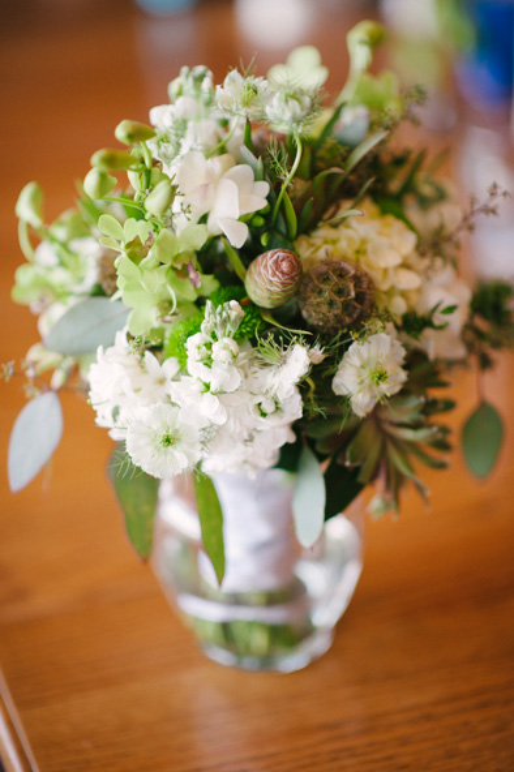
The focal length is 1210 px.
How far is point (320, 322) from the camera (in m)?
0.606
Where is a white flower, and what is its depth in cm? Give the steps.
Location: (372, 254)
Edges: (320, 227), (422, 282)
Apparent size = sqrt((422 - 320)**2 + (282 - 227)**2) = 116 px
Real size ~ 6.1 cm
Distance from the camera = focal length * real size / apparent size = 1210 * 6.1 / 116 = 63.6 cm
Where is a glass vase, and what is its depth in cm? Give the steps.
Location: (257, 574)
Edges: (161, 498), (333, 634)
Apparent size = sqrt((333 - 161)**2 + (634 - 498)**2) = 219 px
Real size ~ 13.9 cm
Distance from the camera = focal length * real size / apparent size = 1210 * 13.9 / 219 = 76.8 cm
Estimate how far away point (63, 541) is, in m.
0.839
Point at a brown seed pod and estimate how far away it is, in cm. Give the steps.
Location: (335, 296)
Edges: (302, 313), (369, 278)
Apparent size = sqrt((369 - 302)**2 + (313 - 278)**2) = 76 px
Real size ~ 3.8 cm
Distance from the camera = focal length * real size / apparent size = 1210 * 3.8 / 76 = 60.5 cm
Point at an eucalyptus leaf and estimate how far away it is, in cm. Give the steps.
Location: (135, 500)
Edges: (120, 446), (149, 556)
Apparent size = sqrt((149 - 120)**2 + (556 - 446)**2) = 114 px
Real size ~ 6.3 cm
Distance from the camera = focal length * real size / apparent size = 1210 * 6.3 / 114 = 66.9 cm
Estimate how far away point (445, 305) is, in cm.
66.2
